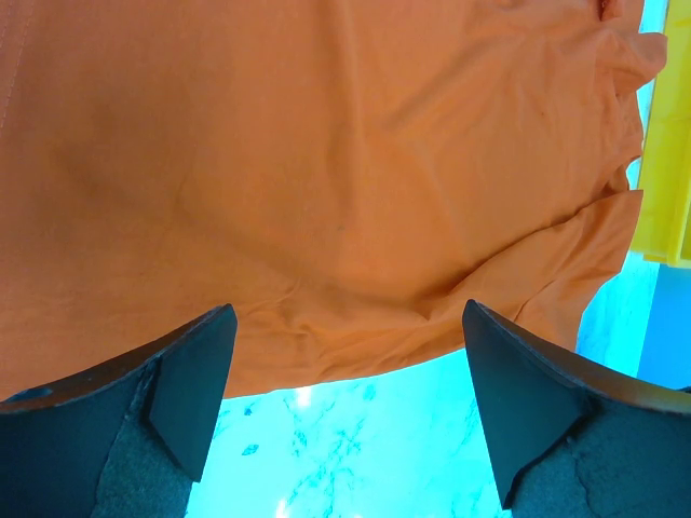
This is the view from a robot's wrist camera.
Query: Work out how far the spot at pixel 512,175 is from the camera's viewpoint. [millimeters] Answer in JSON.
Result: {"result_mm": 377}
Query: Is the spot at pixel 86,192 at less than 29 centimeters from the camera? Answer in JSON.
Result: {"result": true}
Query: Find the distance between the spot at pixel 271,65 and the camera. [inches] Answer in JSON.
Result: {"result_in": 8.8}
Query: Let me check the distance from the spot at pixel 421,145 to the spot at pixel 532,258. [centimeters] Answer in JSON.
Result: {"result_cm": 17.4}
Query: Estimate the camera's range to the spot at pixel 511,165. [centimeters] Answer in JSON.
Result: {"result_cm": 37.4}
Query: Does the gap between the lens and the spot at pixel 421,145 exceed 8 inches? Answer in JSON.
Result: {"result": true}
